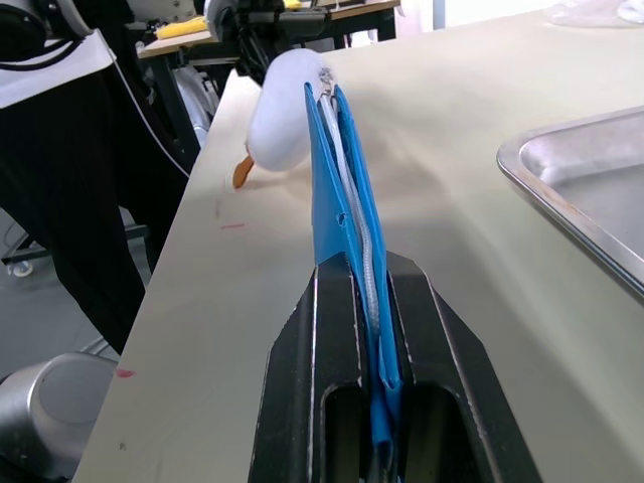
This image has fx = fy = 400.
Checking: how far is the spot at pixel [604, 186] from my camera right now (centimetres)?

21.1

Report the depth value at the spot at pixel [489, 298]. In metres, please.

0.162

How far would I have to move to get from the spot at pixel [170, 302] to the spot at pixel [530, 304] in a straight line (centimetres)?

17.1

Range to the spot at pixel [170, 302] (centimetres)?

20.6

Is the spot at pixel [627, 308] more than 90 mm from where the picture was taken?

Yes

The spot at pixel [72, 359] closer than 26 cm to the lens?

No

